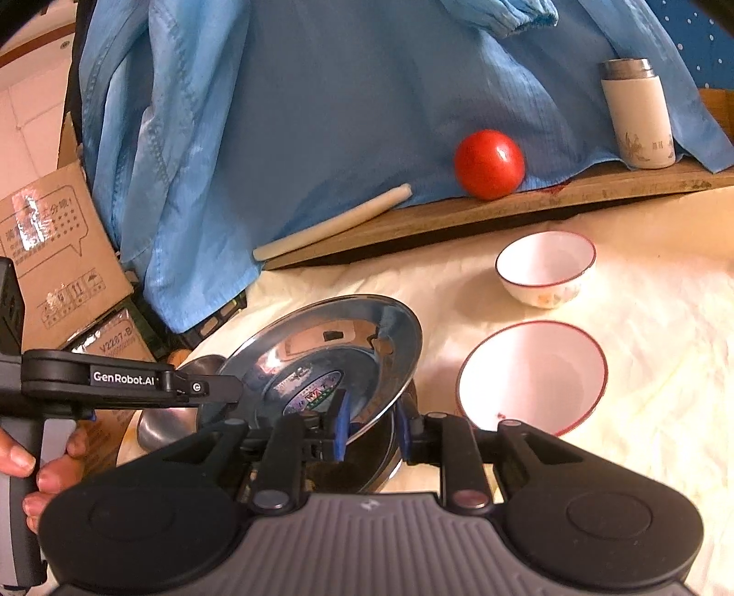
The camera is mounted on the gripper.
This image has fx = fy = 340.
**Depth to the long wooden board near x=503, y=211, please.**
29.6 cm

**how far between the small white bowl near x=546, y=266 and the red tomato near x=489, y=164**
10.6 cm

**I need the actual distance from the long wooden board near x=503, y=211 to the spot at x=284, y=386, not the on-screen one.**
24.7 cm

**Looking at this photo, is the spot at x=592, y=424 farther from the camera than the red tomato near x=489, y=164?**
no

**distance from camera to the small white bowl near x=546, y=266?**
27.2 cm

